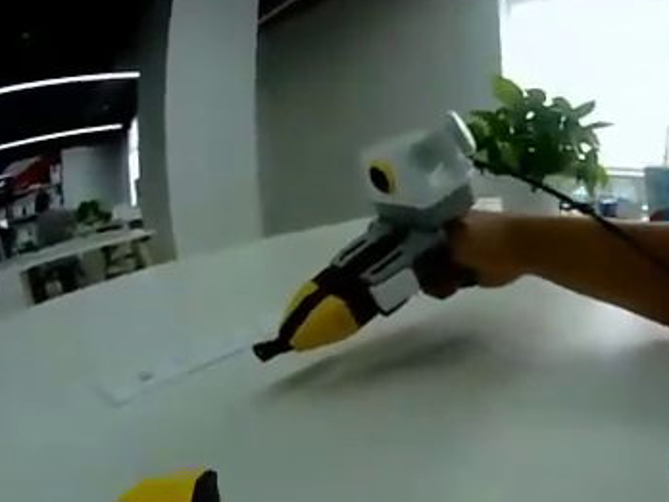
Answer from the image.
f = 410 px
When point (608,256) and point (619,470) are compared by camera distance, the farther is point (608,256).
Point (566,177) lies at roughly 78.4 cm from the camera.
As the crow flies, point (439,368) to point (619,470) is 15.8 cm.
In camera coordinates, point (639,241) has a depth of 23.5 cm.
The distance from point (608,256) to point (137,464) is 35.3 cm.
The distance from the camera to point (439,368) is 28.8 cm.
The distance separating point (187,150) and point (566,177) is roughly 229.6 cm.
